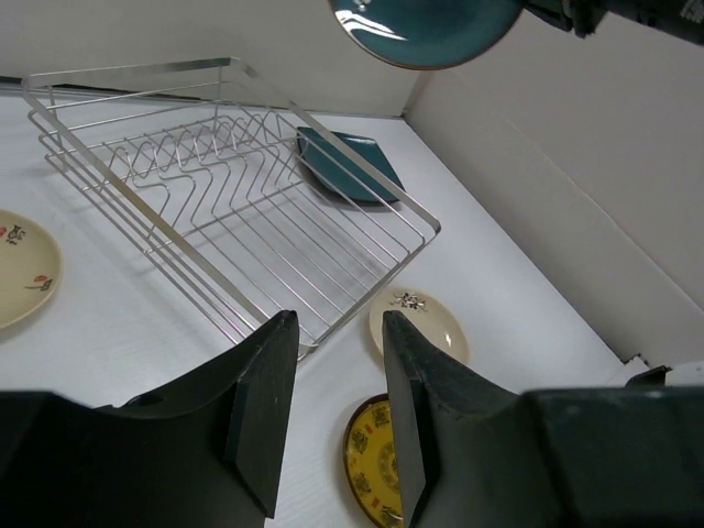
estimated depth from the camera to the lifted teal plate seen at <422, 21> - 41cm
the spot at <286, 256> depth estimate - 57cm
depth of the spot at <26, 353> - 37cm
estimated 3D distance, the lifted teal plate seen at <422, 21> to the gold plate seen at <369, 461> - 43cm
